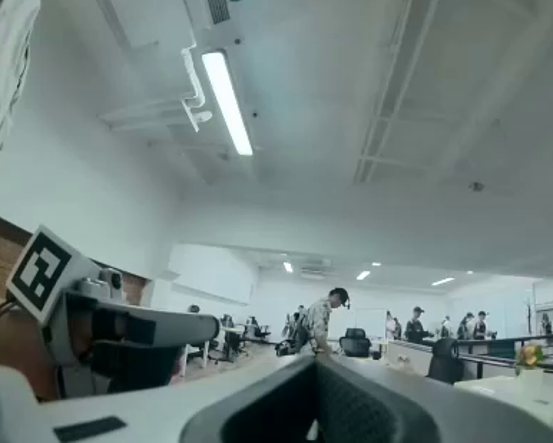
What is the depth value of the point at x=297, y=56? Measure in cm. Approx. 184.9 centimetres
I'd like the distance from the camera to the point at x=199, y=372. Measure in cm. Approx. 316.9 centimetres
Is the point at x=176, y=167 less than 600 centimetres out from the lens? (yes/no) Yes
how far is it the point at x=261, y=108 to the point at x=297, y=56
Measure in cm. Approx. 77.7 centimetres
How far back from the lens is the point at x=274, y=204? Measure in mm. Approx. 3452 millimetres
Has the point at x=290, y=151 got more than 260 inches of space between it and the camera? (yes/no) No
